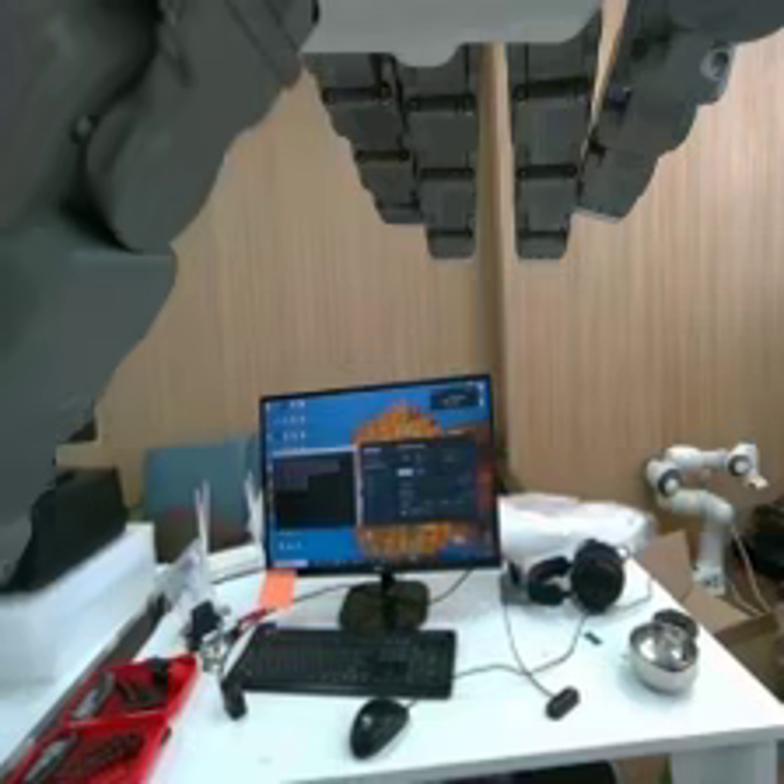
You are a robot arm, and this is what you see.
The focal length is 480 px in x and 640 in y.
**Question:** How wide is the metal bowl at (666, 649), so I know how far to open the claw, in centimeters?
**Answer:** around 10.7 centimeters

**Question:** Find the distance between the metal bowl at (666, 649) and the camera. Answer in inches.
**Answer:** around 32.3 inches

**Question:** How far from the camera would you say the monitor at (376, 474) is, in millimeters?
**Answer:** around 1095 millimeters

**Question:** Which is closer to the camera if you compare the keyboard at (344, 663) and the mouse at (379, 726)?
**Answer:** the mouse

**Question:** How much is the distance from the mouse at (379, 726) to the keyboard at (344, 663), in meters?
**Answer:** around 0.186 meters

